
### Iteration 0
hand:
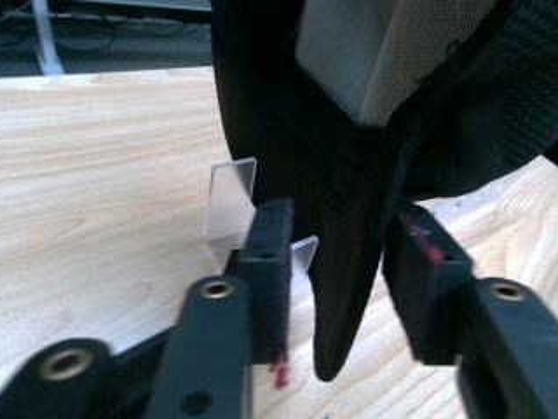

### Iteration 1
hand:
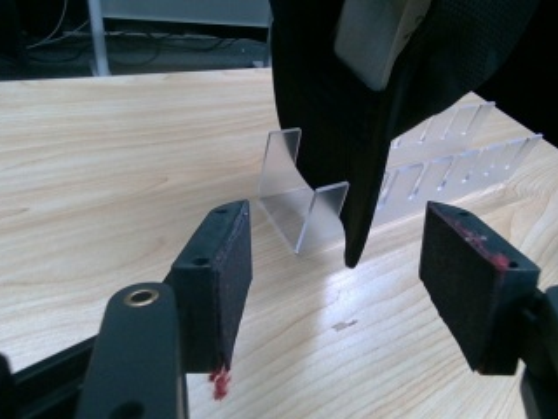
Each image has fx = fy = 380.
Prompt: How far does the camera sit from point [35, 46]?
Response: 162.4 cm

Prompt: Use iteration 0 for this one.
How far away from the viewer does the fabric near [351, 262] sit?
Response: 10.6 cm

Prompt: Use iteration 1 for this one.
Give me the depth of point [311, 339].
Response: 24.4 cm

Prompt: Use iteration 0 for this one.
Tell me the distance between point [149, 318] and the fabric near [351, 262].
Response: 15.1 cm

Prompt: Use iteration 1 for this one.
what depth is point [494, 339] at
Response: 7.3 cm

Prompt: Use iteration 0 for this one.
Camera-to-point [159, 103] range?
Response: 35.9 cm

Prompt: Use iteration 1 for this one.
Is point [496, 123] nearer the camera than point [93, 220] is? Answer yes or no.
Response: no

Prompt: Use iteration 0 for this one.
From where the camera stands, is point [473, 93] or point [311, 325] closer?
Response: point [473, 93]

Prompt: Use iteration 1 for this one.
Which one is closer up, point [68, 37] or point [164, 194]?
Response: point [164, 194]

